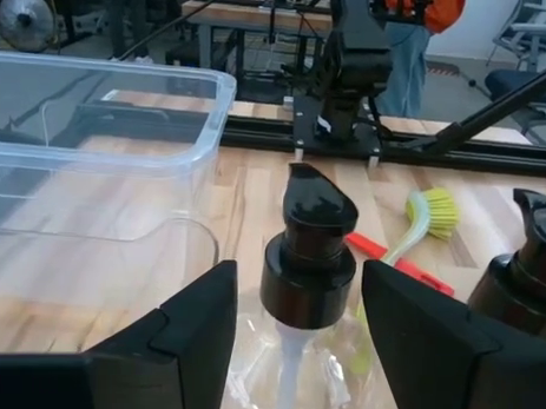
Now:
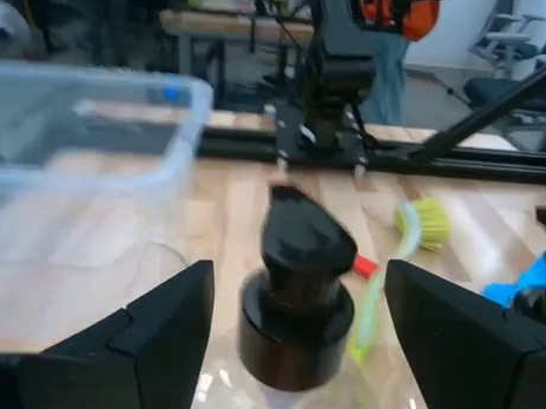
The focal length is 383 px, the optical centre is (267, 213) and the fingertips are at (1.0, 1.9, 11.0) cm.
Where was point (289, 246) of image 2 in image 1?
[305, 210]
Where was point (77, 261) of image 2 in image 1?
[112, 234]
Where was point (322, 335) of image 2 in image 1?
[329, 281]
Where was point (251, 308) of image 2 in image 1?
[273, 259]
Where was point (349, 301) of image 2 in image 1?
[352, 260]
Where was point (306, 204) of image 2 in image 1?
[319, 179]
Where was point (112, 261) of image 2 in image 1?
[145, 234]
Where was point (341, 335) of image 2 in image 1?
[344, 282]
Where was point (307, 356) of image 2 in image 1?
[316, 297]
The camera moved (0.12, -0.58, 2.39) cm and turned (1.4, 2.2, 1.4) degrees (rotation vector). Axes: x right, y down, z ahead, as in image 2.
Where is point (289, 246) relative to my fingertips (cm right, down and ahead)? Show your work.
In image 1: (305, 210)
Lens distortion: small
Without the rotation = (305, 210) rotated by (-1.4, -2.2, -1.4) degrees = (290, 219)
Disparity in y = 219 - 246 = -27 px
Pixels from centre = 219 - 213 = 6 px
Depth = (focal length * move down - pixels from centre * move ahead) / disparity = (383 * (-0.58) - 6 * 2.39) / (-27) = (-222.14 - 14.34) / (-27) = -236.48 / (-27) = 8.8 cm
Right of the camera = (x - centre x) * depth / focal length = (289 - 267) * 8.8 / 383 = 0.5 cm
Down from the camera = (y - centre y) * depth / focal length = (246 - 213) * 8.8 / 383 = 0.8 cm
From the fingertips = (right, down, depth) - fingertips = (0.5, 0.8, 8.8) - (1.0, 1.9, 11.0) = (-0.5, -1.1, -2.2) cm
Between the fingers? no
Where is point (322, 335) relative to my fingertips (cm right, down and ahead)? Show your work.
In image 1: (329, 281)
Lens distortion: small
Without the rotation = (329, 281) rotated by (-1.4, -2.2, -1.4) degrees = (316, 289)
Disparity in y = 289 - 335 = -46 px
Pixels from centre = 289 - 213 = 76 px
Depth = (focal length * move down - pixels from centre * move ahead) / disparity = (383 * (-0.58) - 76 * 2.39) / (-46) = (-222.14 - 181.64) / (-46) = -403.78 / (-46) = 8.8 cm
Right of the camera = (x - centre x) * depth / focal length = (322 - 267) * 8.8 / 383 = 1.3 cm
Down from the camera = (y - centre y) * depth / focal length = (335 - 213) * 8.8 / 383 = 2.8 cm
From the fingertips = (right, down, depth) - fingertips = (1.3, 2.8, 8.8) - (1.0, 1.9, 11.0) = (0.3, 0.9, -2.2) cm
Between the fingers? yes
